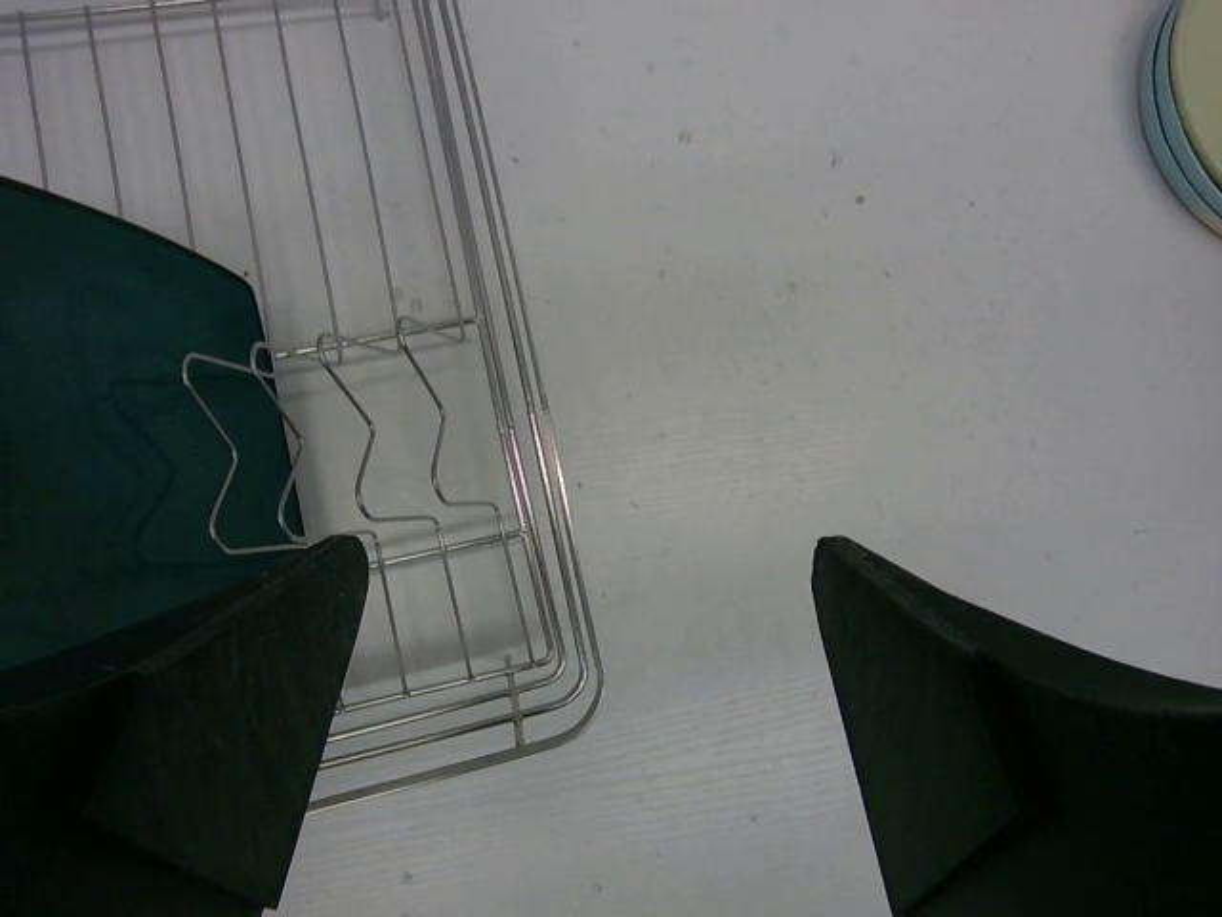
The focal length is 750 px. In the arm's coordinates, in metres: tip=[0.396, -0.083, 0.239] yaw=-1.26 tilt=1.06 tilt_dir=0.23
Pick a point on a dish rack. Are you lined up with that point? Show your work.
Dish rack: at (512, 411)
Spot straight below the gripper: (546, 578)
Error right in the picture ≈ -0.019 m
Error up in the picture ≈ 0.086 m
Picture right, in the arm's axes = (cos(yaw), sin(yaw)) = (cos(-1.26), sin(-1.26)) = (0.306, -0.952)
Picture up, in the arm's axes = (-sin(yaw), cos(yaw)) = (0.952, 0.306)
Move = error right × picture right + error up × picture up = -0.019 × (0.306, -0.952) + 0.086 × (0.952, 0.306) = (0.076, 0.044) m
Goal = tip + move = (0.396, -0.083) + (0.076, 0.044) = (0.472, -0.039) m
Distance to move = √(0.076² + 0.044²) = 0.088 m
Lined up (within 0.02 m)? 0.088 ≥ 0.02, so no
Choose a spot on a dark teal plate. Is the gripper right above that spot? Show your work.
Dark teal plate: at (96, 440)
Spot straight below the gripper: (546, 578)
Error right in the picture ≈ -0.174 m
Error up in the picture ≈ 0.050 m
Picture right, in the arm's axes = (cos(yaw), sin(yaw)) = (cos(-1.26), sin(-1.26)) = (0.306, -0.952)
Picture up, in the arm's axes = (-sin(yaw), cos(yaw)) = (0.952, 0.306)
Move = error right × picture right + error up × picture up = -0.174 × (0.306, -0.952) + 0.050 × (0.952, 0.306) = (-0.006, 0.181) m
Goal = tip + move = (0.396, -0.083) + (-0.006, 0.181) = (0.390, 0.098) m
Distance to move = √((-0.006)² + 0.181²) = 0.181 m
Lined up (within 0.02 m)? 0.181 ≥ 0.02, so no
